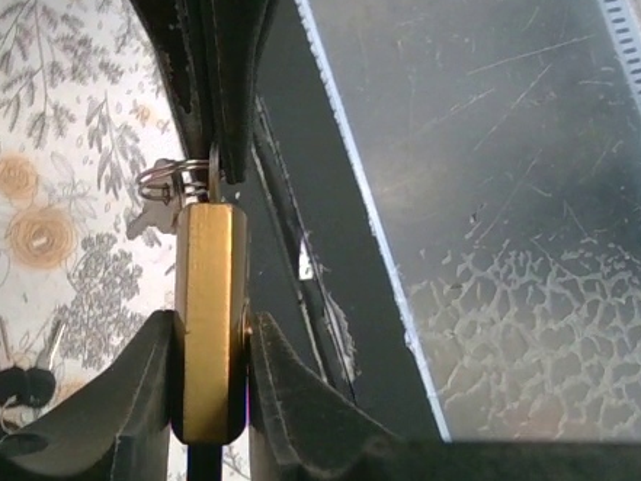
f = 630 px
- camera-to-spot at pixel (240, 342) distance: 122 mm
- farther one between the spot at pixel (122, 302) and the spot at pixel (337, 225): The spot at pixel (337, 225)
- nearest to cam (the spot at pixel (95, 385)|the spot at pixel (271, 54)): The spot at pixel (95, 385)
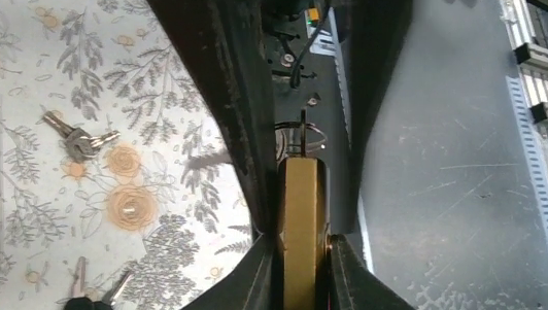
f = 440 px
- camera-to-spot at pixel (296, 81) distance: 500 mm
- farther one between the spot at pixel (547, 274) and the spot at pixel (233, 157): The spot at pixel (547, 274)
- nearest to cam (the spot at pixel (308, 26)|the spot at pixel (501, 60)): The spot at pixel (308, 26)
